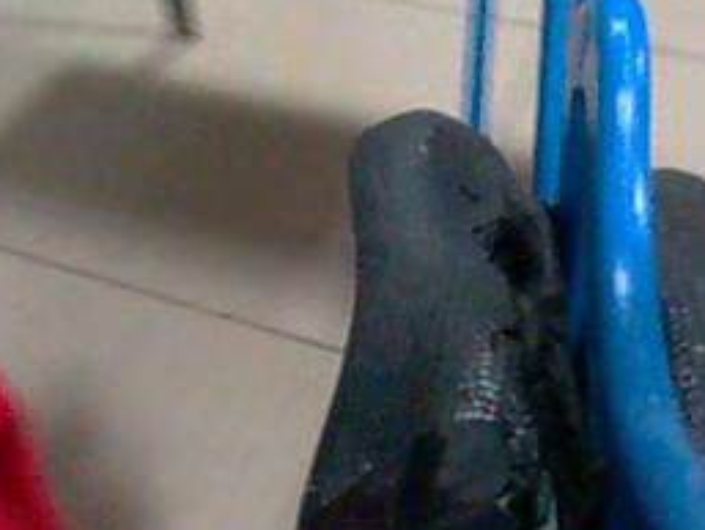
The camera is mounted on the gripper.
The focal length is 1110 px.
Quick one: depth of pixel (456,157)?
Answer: 3.4 inches
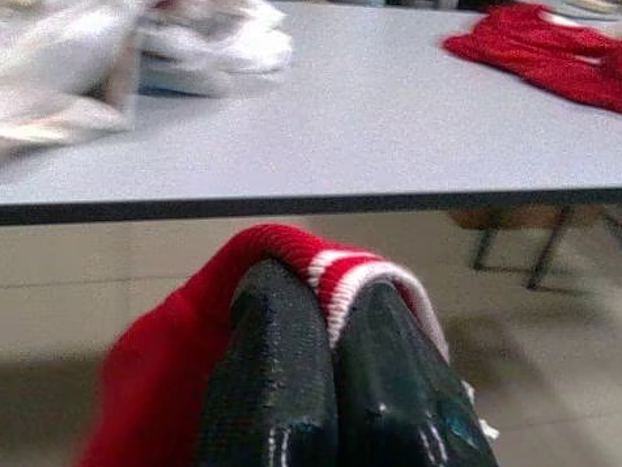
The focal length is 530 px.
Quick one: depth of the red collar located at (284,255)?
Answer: 3.3 inches
